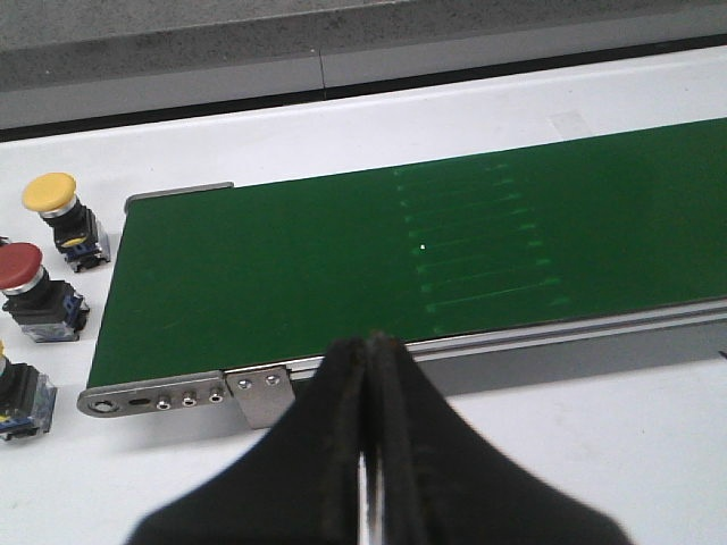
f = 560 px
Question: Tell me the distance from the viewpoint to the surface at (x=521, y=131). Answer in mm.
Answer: 528 mm.

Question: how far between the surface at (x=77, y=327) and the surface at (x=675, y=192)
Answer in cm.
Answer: 42.4 cm.

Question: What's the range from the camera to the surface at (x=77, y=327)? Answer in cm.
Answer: 40.9 cm.

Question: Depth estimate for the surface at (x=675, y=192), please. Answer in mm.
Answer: 366 mm.

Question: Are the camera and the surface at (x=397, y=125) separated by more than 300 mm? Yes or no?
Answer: Yes.

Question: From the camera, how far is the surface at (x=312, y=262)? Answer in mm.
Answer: 352 mm.

